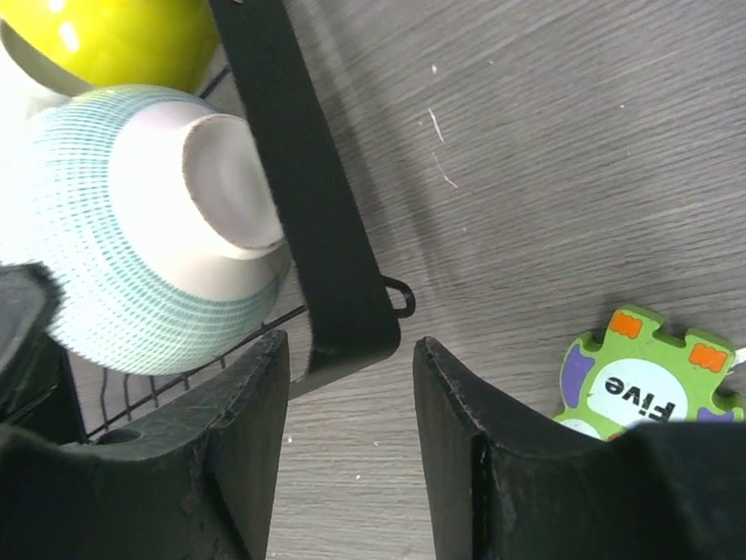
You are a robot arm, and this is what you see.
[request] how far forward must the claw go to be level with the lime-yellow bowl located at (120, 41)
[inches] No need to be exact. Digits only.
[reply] 5
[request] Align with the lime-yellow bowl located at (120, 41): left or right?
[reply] left
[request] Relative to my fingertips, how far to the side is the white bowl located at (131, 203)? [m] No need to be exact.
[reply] left: 0.06
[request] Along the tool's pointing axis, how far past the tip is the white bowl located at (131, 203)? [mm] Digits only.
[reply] 32
